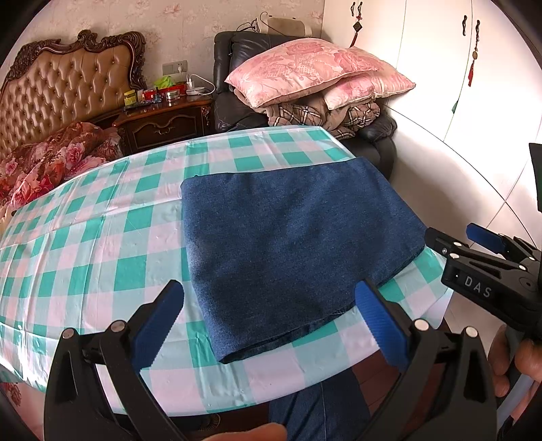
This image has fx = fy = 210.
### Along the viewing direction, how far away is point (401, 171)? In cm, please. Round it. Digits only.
93

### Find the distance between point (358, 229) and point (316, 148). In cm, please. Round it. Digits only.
30

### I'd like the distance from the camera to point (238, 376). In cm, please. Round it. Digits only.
17

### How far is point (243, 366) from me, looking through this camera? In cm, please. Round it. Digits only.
18

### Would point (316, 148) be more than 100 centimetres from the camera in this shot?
no

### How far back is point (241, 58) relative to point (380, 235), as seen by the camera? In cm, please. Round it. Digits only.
62

